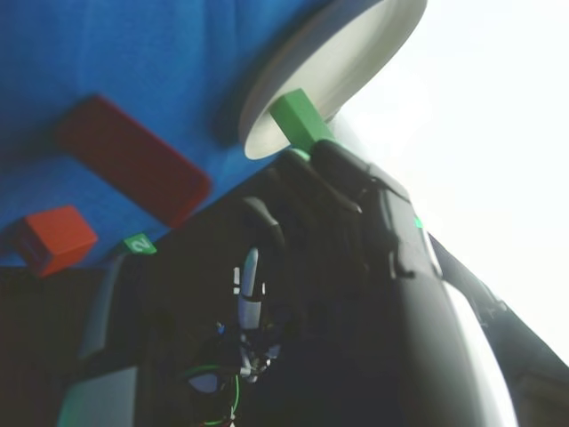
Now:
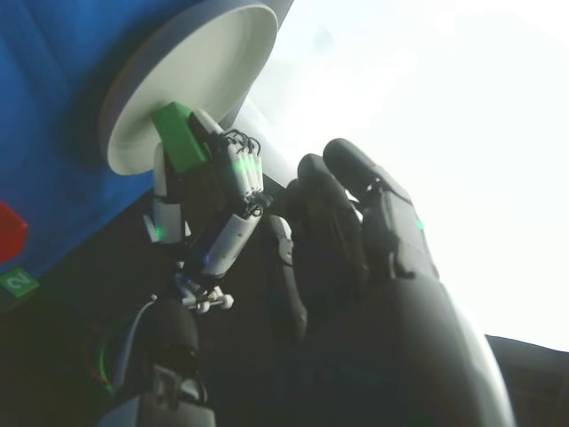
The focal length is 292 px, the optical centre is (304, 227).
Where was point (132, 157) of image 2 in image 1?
[257, 142]
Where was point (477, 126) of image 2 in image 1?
out of view
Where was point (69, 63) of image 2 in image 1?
[246, 39]
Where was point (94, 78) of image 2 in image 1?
[258, 57]
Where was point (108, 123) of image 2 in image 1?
[259, 104]
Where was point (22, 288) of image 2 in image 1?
[143, 251]
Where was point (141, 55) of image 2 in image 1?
[308, 35]
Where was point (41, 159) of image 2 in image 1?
[192, 134]
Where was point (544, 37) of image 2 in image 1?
out of view
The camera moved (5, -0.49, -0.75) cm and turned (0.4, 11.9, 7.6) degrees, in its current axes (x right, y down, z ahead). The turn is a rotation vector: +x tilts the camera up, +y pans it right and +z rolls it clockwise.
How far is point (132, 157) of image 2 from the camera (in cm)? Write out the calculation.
In image 1: (257, 142)
Lens distortion: small
Corrected for the turn = (257, 142) rotated by (-0.4, -11.9, -7.6) degrees = (180, 151)
Disparity in x = 180 - 132 = 48 px
Pixels from centre = 180 - 304 = -124 px
Depth = (focal length · move right - pixels from centre · move ahead) / disparity = (292 · 5 - (-124) · (-0.75)) / 48 = (1460 - 93) / 48 = 1367 / 48 = 28.5 cm
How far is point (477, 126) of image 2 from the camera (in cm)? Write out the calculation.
In image 1: out of view, so can't triangulate
Depth by eye ≈ 42.2 cm
